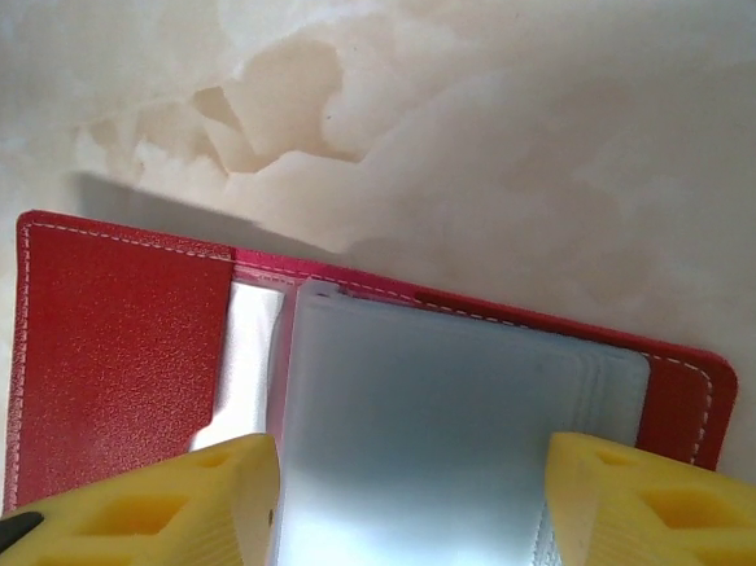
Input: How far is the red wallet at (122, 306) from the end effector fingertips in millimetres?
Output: That's about 78 millimeters.
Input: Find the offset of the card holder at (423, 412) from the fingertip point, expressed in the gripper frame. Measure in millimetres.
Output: 2 millimeters right, 6 millimeters up and 5 millimeters forward, gripper frame.
